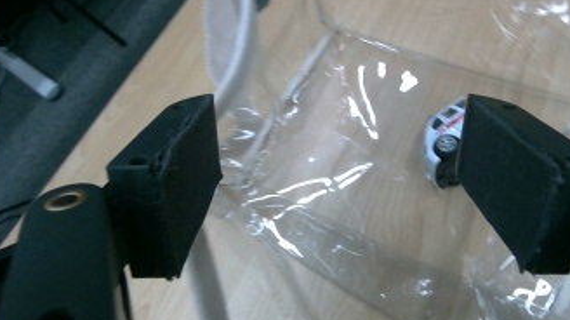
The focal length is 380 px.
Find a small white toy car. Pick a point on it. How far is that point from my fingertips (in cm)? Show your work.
Where the fingertips would meet: pixel (334, 117), depth ≈ 10.8 cm
Small white toy car: pixel (444, 126), depth ≈ 25.4 cm
Forward = object depth - fingertip depth = 25.4 - 10.8 = 14.6 cm
Right of the fingertips ≈ 8.0 cm
Down from the fingertips ≈ -0.1 cm
Distance = √(forward² + right² + down²) = √(14.6² + 8.0² + (-0.1)²) = 16.6 cm
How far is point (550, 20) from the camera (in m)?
0.310
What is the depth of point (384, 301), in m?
0.255
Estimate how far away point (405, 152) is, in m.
0.294
